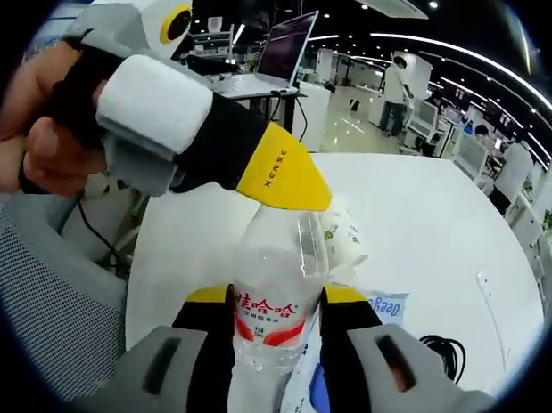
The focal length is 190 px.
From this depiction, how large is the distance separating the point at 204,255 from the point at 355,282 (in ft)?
0.64

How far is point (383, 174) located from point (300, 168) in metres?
0.44

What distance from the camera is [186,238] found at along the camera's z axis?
24.2cm

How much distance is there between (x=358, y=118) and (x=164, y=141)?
444.0cm

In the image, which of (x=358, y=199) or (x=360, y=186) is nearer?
(x=358, y=199)

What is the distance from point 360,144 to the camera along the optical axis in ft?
8.13

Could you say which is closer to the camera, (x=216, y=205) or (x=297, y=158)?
(x=297, y=158)

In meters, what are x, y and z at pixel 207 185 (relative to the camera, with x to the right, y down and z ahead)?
(-0.127, -0.039, 0.333)

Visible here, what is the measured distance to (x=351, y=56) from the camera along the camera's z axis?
4002 mm

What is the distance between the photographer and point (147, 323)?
0.15m

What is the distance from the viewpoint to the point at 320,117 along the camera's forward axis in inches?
70.29

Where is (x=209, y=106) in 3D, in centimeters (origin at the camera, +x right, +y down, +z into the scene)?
(-1.9, -2.8, 4.5)

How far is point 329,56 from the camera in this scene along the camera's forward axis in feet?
13.80

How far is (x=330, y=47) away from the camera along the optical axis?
4038 millimetres

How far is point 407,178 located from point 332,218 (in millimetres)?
371

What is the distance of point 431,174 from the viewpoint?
45.8cm

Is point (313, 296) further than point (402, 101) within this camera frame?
No

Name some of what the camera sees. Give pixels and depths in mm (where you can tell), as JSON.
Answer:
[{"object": "red-and-white label", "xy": [269, 322], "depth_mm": 81}, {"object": "round white table", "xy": [433, 217], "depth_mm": 308}, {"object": "white-and-blue flat packet", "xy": [380, 308], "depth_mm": 164}, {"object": "black coiled cable", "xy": [447, 351]}]
